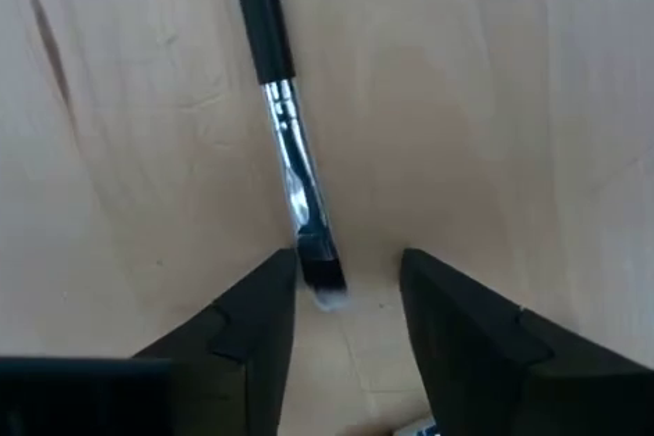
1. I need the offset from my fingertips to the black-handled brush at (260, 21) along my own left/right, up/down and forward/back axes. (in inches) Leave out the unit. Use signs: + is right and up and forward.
-0.7, 2.2, -0.2
